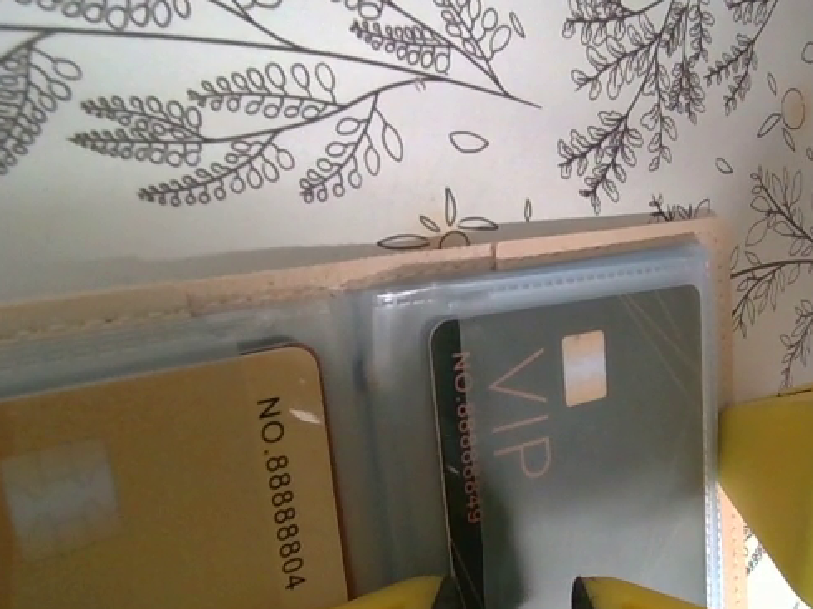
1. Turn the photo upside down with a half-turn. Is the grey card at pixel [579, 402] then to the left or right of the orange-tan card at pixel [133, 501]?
left
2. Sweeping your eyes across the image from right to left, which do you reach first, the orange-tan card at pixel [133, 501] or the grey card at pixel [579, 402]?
the grey card
